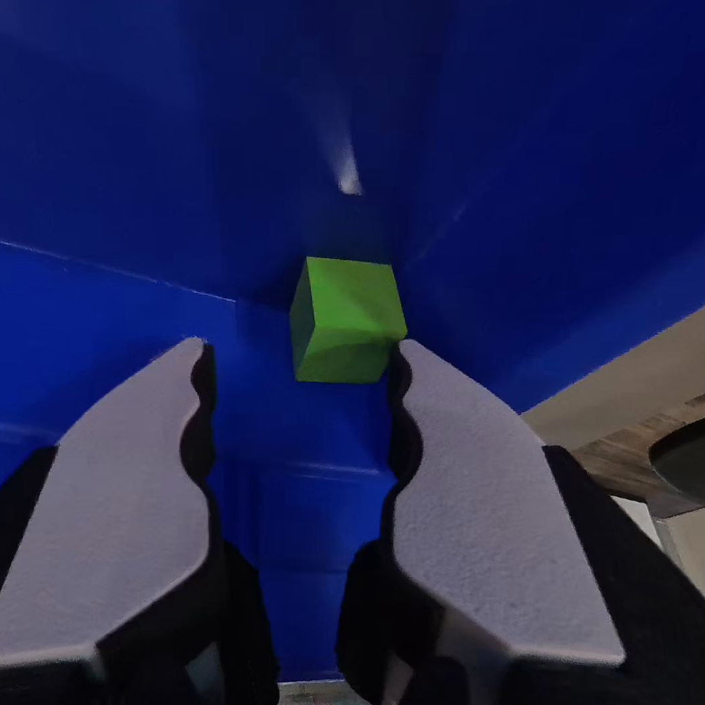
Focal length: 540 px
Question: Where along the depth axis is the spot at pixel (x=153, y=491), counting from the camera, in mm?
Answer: Roughly 80 millimetres

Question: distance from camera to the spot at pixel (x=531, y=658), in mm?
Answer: Roughly 61 millimetres

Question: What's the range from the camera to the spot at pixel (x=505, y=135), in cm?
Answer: Roughly 12.6 centimetres

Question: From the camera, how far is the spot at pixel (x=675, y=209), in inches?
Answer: Roughly 3.8 inches

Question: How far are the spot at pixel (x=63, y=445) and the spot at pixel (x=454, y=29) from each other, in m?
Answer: Roughly 0.103 metres

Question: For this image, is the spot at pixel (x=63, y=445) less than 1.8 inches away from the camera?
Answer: No

